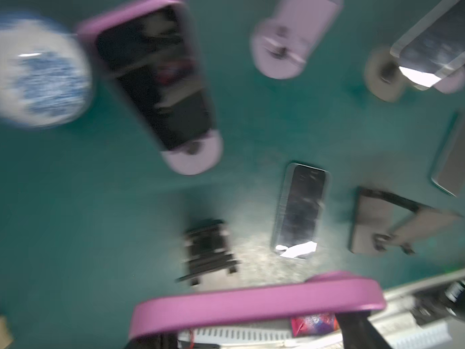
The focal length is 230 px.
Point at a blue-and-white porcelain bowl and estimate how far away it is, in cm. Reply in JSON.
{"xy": [24, 66], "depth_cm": 27.5}
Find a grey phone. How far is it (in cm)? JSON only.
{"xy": [456, 161], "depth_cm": 43.5}
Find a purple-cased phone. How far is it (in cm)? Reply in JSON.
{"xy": [138, 38], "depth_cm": 15.8}
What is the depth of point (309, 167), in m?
0.373
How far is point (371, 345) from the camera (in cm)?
6.4
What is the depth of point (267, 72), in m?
0.351
